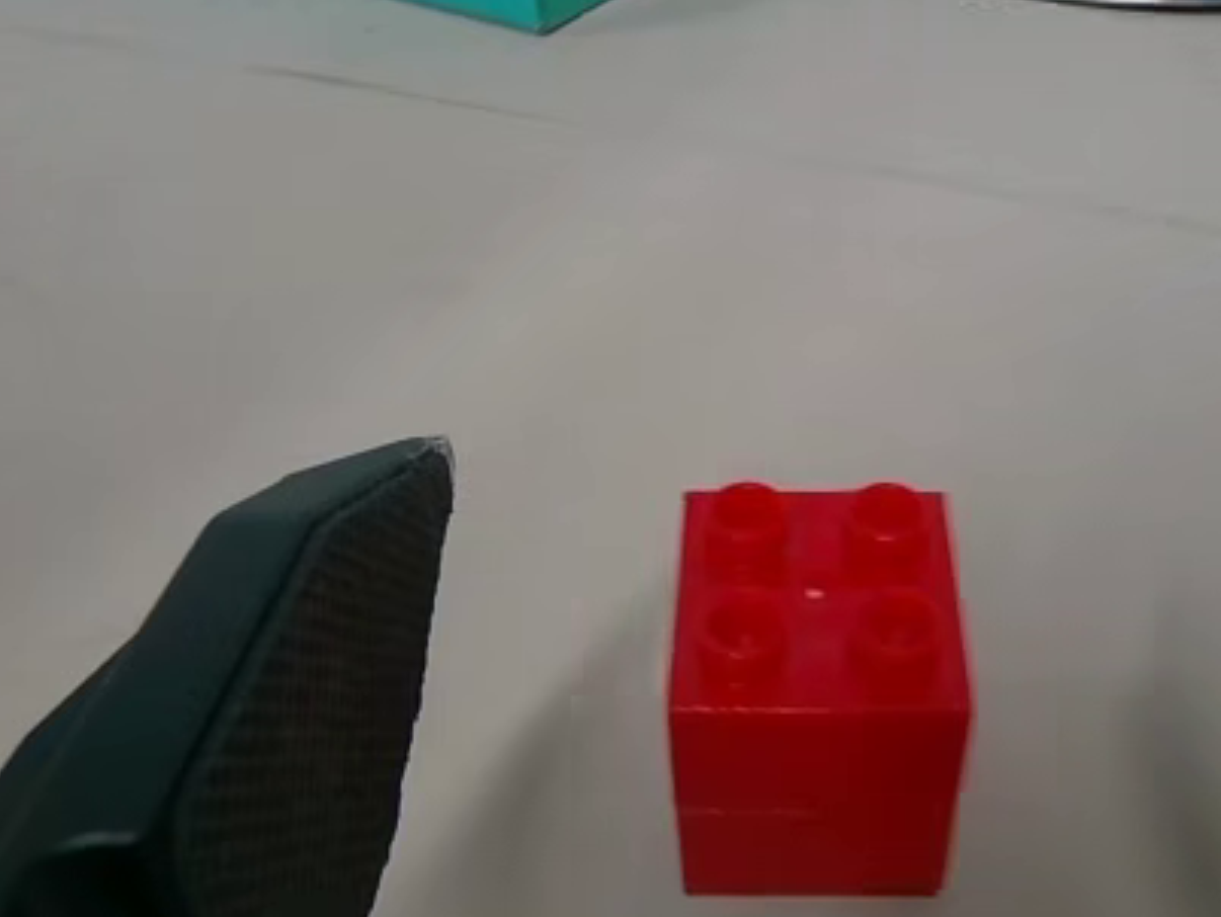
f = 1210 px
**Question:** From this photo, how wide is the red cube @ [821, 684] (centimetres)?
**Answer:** 2.8 cm.

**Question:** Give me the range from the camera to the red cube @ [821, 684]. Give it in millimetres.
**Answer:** 111 mm.

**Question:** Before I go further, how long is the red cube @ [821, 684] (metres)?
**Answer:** 0.042 m.

